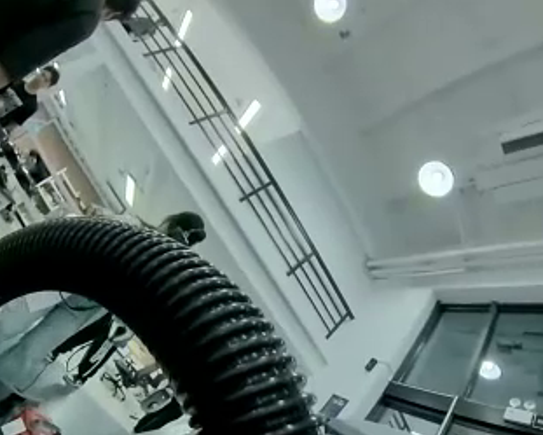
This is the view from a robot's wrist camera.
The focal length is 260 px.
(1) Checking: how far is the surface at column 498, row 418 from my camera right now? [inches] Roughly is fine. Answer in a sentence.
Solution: In camera coordinates, the surface at column 498, row 418 has a depth of 64 in.
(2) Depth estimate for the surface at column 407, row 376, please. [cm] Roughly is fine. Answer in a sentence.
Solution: The surface at column 407, row 376 lies at roughly 301 cm from the camera.
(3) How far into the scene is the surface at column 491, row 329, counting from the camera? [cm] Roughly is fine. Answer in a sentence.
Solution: The camera sees the surface at column 491, row 329 at a depth of 285 cm.
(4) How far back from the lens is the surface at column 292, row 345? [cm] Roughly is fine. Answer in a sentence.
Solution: From the viewpoint of this photo, the surface at column 292, row 345 is 352 cm away.
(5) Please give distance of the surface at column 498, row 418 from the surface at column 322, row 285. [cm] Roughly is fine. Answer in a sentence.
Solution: The estimated distance from the surface at column 322, row 285 to the surface at column 498, row 418 is 312 cm.
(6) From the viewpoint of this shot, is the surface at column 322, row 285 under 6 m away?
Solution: Yep
